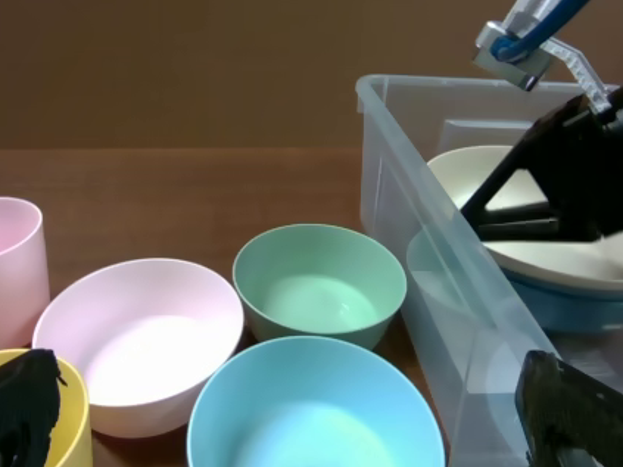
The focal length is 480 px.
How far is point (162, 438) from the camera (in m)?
0.27
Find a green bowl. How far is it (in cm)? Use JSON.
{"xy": [321, 285], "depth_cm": 38.1}
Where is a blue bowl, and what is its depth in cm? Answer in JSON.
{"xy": [308, 404], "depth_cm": 27.7}
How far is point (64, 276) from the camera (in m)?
0.38
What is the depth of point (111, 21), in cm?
52.4
